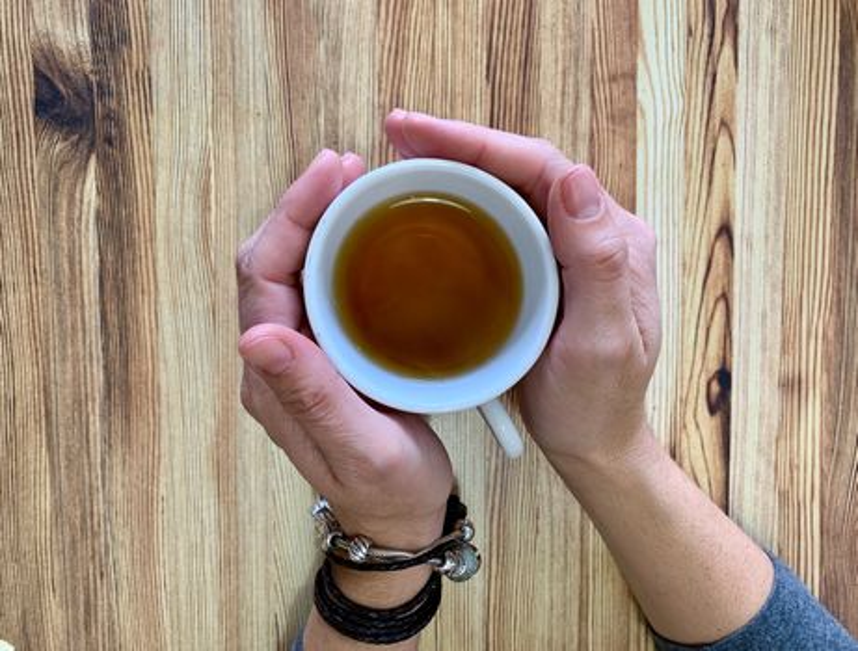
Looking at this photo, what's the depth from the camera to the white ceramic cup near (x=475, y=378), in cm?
44.9 cm
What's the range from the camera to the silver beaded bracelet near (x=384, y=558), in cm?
46.9 cm
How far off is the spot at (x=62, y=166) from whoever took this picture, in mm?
531 mm
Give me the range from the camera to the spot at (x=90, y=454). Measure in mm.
534 mm
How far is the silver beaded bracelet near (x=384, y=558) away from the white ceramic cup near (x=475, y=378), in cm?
7.8 cm
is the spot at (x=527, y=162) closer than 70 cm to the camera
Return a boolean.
True
